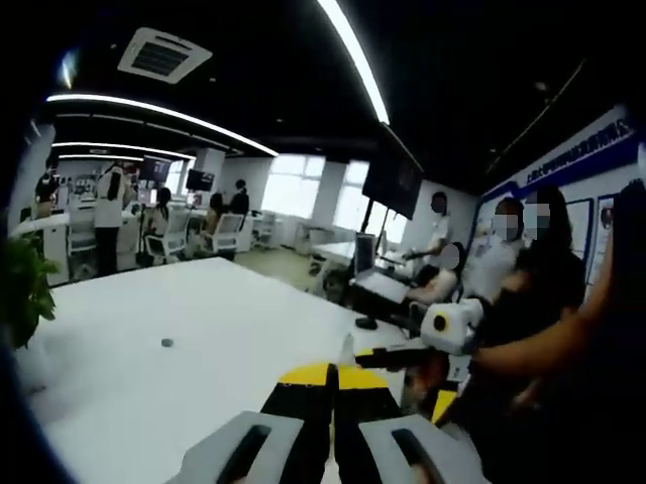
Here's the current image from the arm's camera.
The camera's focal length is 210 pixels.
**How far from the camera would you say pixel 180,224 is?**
2.10 metres

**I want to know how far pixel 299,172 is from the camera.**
4.74 metres

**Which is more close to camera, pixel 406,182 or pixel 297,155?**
Pixel 406,182

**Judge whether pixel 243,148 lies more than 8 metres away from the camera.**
Nope

